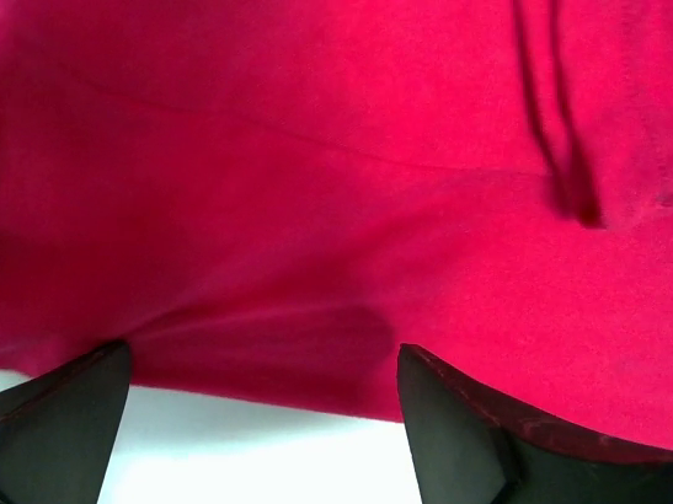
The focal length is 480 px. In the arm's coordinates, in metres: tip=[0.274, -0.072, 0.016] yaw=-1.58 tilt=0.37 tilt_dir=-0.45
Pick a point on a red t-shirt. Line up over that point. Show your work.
Red t-shirt: at (271, 191)
Where the gripper would land: (258, 345)
Gap right in the picture: about 0.006 m
Gap up in the picture: about 0.049 m
Picture right, in the arm's axes = (cos(yaw), sin(yaw)) = (cos(-1.58), sin(-1.58)) = (-0.009, -1.000)
Picture up, in the arm's axes = (-sin(yaw), cos(yaw)) = (1.000, -0.009)
Move = gap right * picture right + gap up * picture up = 0.006 * (-0.009, -1.000) + 0.049 * (1.000, -0.009) = (0.049, -0.006) m
New position = tip + move = (0.274, -0.072) + (0.049, -0.006) = (0.323, -0.078) m
Length of the move = sqrt(0.049^2 + (-0.006)^2) = 0.049 m
Lined up already (within 0.02 m)? 0.049 >= 0.02, so no
